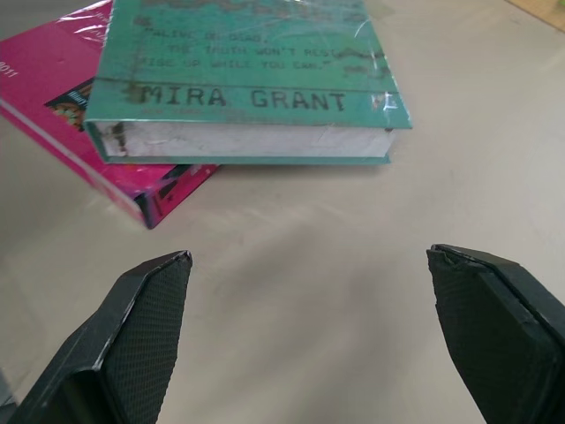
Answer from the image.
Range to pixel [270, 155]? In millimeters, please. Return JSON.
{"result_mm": 182}
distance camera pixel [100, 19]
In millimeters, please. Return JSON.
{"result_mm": 219}
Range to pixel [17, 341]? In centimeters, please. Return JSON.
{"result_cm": 13.6}
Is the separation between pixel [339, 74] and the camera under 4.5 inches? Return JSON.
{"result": false}
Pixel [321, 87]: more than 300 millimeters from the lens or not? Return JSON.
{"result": false}
